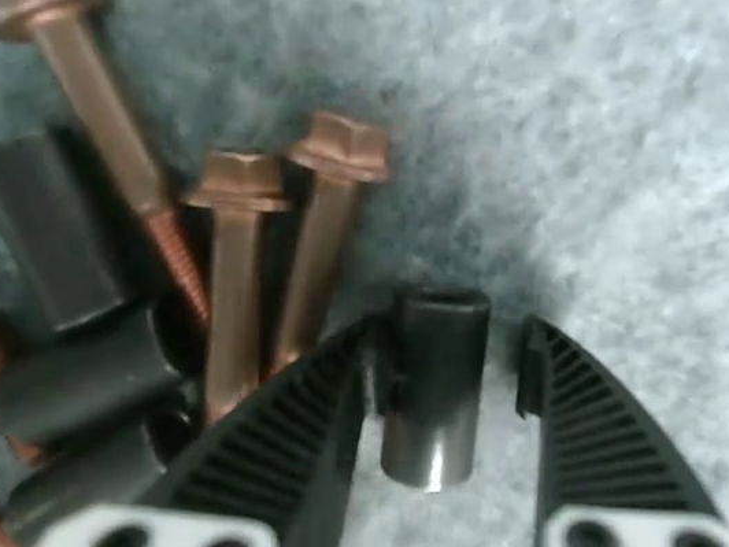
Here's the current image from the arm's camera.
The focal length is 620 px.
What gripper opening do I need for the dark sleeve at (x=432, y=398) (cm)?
1.5 centimetres

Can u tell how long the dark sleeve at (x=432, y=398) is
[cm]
3.5 centimetres

